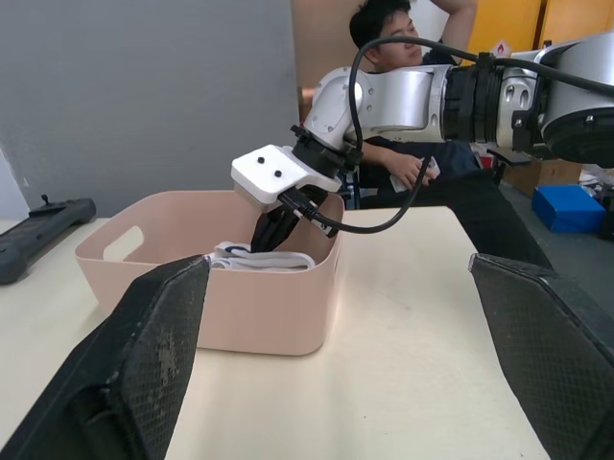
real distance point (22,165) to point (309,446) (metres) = 0.80
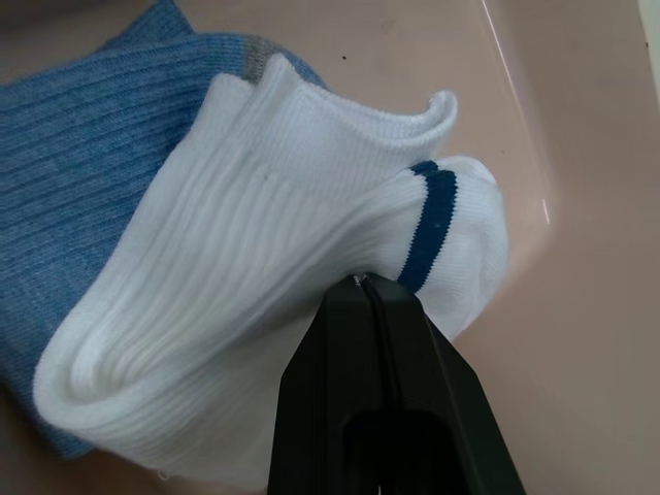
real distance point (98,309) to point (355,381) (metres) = 0.06
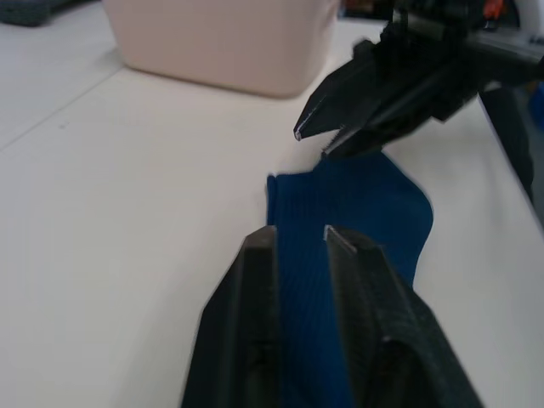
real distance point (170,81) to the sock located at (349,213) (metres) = 0.28
